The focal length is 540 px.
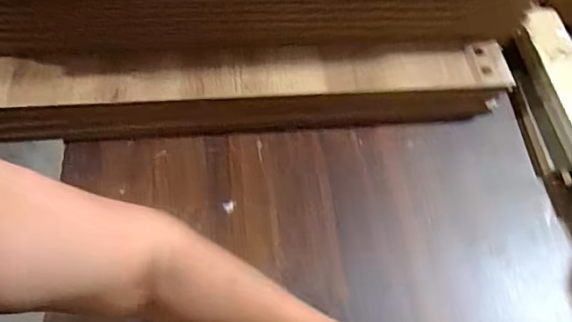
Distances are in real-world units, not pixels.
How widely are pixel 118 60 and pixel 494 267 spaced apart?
48.9cm

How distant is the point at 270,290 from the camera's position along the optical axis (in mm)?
448

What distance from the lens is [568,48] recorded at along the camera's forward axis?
71.8 centimetres

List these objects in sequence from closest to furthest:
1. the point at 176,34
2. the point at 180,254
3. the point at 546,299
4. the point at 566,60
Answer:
1. the point at 180,254
2. the point at 546,299
3. the point at 176,34
4. the point at 566,60

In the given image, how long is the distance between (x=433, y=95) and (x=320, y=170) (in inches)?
6.28

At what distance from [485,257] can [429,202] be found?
83mm

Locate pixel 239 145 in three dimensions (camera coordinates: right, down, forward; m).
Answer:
(-0.056, -0.019, 0.645)

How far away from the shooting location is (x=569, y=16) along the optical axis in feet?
2.526

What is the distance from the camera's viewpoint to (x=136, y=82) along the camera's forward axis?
62.2 cm

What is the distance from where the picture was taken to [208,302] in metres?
0.422

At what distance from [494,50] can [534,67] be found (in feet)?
0.193

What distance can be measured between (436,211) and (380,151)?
0.096 m

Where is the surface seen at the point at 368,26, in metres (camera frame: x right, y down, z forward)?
(0.099, -0.162, 0.652)

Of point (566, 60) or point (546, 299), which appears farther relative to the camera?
point (566, 60)

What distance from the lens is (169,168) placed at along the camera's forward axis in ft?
2.069

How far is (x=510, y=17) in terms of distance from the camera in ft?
2.122

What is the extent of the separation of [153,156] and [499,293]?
0.411m

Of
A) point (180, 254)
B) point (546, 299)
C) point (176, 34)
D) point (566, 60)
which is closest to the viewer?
point (180, 254)

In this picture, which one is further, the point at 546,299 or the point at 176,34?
the point at 176,34

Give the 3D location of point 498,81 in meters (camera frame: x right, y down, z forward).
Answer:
(0.255, -0.096, 0.655)

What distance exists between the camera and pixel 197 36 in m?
0.636

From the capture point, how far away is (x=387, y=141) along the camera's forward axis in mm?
661
